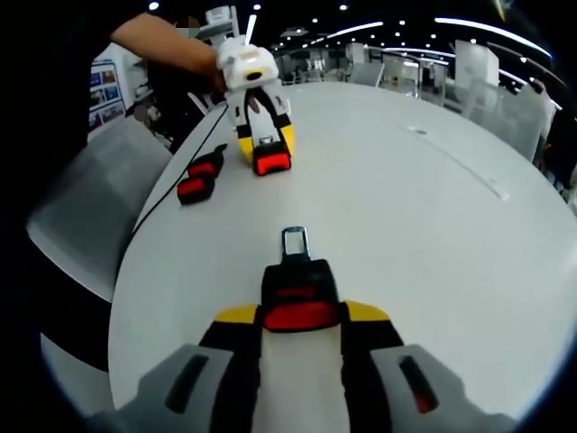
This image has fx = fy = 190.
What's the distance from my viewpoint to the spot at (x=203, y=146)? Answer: 423 millimeters
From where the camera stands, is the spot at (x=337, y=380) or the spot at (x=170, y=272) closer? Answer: the spot at (x=337, y=380)
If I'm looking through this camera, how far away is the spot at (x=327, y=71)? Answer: 4371 millimeters
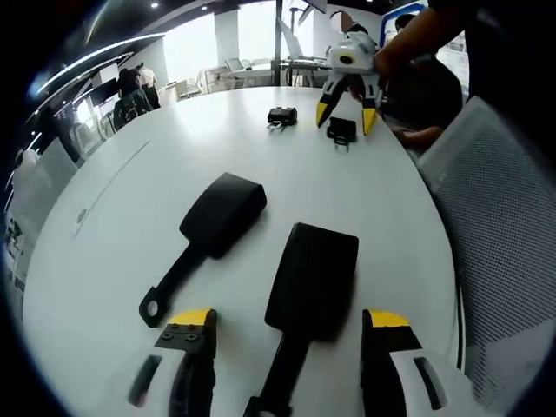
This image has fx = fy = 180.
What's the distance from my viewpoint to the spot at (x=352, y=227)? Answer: 167 millimeters
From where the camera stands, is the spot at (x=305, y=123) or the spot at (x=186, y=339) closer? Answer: the spot at (x=186, y=339)
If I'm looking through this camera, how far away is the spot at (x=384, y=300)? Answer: 123 millimeters
